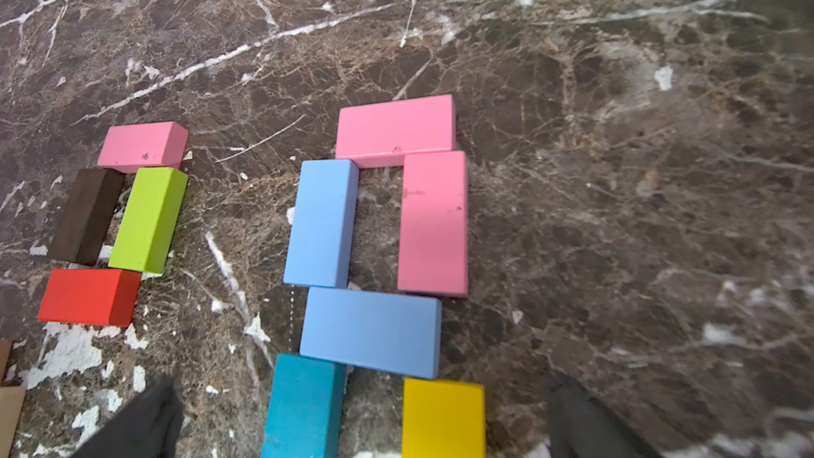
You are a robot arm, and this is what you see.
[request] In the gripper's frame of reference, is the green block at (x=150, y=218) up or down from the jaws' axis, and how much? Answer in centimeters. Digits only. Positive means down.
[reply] 3.6
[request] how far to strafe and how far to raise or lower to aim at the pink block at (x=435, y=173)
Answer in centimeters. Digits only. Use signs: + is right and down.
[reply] [3.4, -1.1]
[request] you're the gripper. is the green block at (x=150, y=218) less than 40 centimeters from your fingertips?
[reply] yes
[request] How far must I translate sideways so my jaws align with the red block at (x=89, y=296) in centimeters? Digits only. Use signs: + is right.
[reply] -16.3
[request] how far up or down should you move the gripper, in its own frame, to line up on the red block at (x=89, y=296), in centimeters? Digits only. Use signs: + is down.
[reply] 7.2
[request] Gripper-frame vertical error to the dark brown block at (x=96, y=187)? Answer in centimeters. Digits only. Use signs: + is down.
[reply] 3.2
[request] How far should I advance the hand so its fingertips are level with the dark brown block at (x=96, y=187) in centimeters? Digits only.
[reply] 16.5
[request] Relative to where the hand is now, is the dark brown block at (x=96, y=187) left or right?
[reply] left
